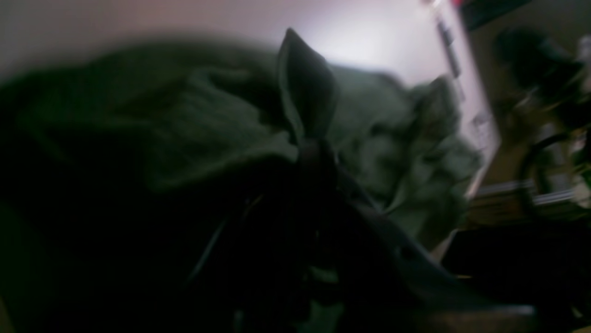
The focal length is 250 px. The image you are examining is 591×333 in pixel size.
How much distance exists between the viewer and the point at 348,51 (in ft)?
0.886

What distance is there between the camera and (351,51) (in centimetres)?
27.5

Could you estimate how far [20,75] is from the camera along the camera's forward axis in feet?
0.303

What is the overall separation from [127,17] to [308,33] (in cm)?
14.6

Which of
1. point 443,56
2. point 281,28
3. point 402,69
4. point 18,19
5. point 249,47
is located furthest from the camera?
point 443,56

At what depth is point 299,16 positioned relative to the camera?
22.7cm

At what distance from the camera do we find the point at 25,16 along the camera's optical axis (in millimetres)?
96

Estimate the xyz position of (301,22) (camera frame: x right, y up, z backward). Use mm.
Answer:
(1, 132, -226)

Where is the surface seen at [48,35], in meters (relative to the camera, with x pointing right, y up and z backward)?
(-0.106, 0.056, -0.103)

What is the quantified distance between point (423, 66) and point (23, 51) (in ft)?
1.592

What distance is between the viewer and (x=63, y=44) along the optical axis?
10.2 cm

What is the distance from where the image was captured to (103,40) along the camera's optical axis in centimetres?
11.3

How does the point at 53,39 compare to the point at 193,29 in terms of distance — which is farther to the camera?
the point at 193,29

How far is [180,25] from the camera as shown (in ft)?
0.449

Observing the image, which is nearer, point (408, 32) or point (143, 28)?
point (143, 28)

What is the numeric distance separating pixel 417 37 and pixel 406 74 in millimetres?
149

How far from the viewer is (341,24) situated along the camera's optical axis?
27.6 cm

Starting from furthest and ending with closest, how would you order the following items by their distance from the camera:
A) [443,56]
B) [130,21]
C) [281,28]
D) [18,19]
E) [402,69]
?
[443,56] → [402,69] → [281,28] → [130,21] → [18,19]

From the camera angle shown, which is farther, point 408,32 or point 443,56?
point 443,56

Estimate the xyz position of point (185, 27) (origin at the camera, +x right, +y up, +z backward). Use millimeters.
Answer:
(-63, 78, -137)

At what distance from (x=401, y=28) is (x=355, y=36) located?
0.571 ft

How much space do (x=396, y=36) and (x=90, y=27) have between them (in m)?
0.390
